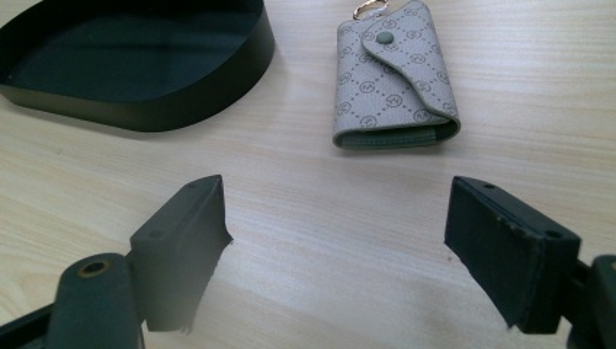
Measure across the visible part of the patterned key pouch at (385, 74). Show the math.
Actual span ≈ 6.1 cm
Opposite edges: (337, 74), (446, 74)
Apparent span = 446 - 337 = 109 px
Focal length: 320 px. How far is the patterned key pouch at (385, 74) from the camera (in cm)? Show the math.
Depth = focal length * actual span / apparent span = 320 * 6.1 / 109 = 17.9 cm
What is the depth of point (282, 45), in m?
0.253
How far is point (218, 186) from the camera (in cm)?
9.5
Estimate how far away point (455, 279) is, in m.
0.133
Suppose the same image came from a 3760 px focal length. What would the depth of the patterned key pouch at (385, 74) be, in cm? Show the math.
Depth = focal length * actual span / apparent span = 3760 * 6.1 / 109 = 210.4 cm
